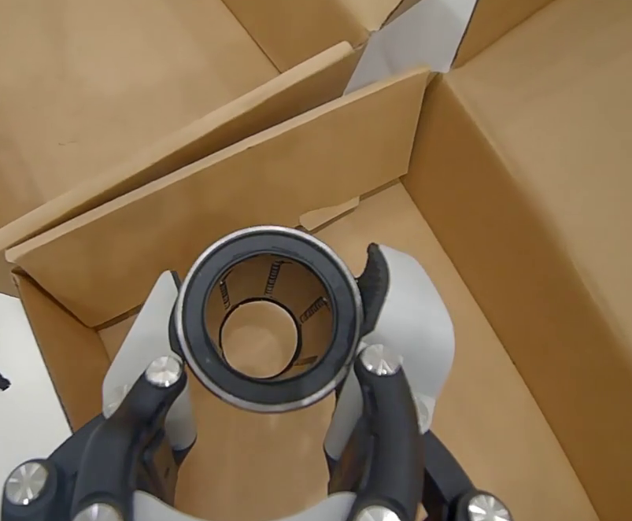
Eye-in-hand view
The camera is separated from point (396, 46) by 7 inches.
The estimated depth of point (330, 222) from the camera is 9 inches.
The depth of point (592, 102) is 6 inches.
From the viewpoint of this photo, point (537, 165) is 6 inches away.
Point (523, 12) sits 6 inches from the camera.
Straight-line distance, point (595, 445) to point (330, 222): 7 inches.
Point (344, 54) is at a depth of 7 inches.
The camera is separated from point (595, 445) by 7 inches.
